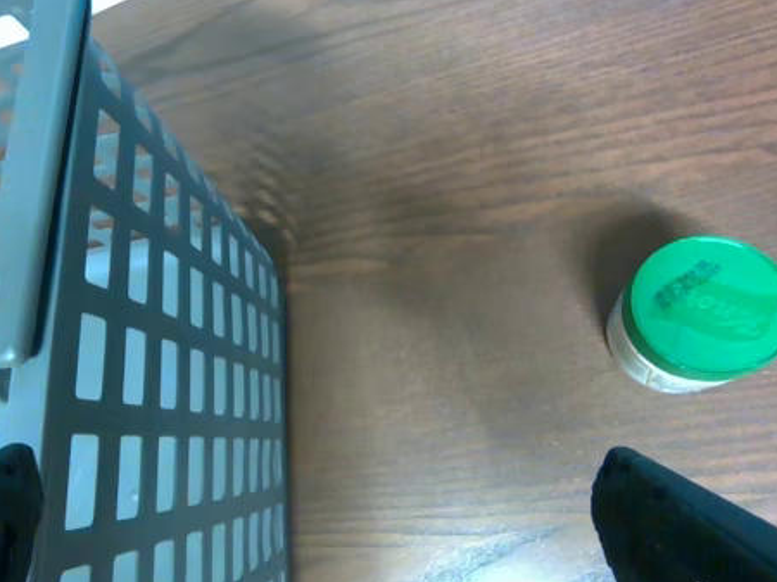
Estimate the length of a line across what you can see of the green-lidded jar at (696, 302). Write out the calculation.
True size ≈ 6.5 cm
Edge pixels: (676, 242), (723, 382)
Size in the image = sqrt((723 - 676)^2 + (382 - 242)^2) = 148 px
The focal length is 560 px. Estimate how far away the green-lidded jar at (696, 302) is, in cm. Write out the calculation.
Distance = focal length * true size / size in the image = 560 * 6.5 / 148 = 24.6 cm
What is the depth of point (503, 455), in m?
0.340
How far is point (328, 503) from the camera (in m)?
0.365
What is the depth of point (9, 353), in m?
0.123
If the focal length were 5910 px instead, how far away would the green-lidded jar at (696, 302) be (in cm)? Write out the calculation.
Distance = focal length * true size / size in the image = 5910 * 6.5 / 148 = 259.6 cm
